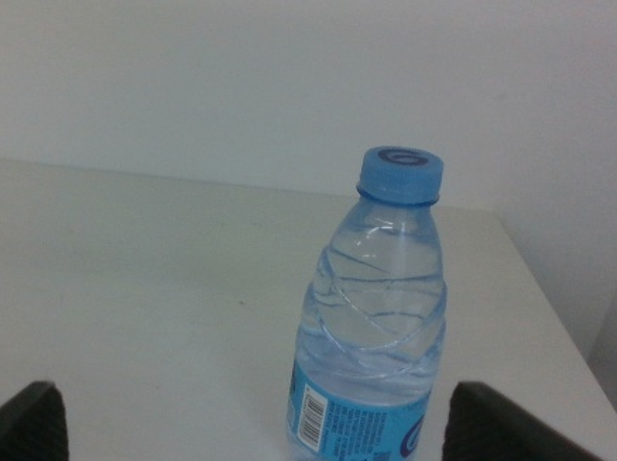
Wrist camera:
**The bottle at pixel x=372, y=329 is on the left or the right of the end effector? Answer in JSON.**
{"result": "right"}

**How close are the fingertips to the blue label at pixel x=362, y=436, distance-wise? (Unit: mm) Answer in JSON.**
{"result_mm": 174}

**What's the z-distance of the bottle at pixel x=372, y=329 from the camera? (Unit: mm) Answer in JSON.**
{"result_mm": 260}

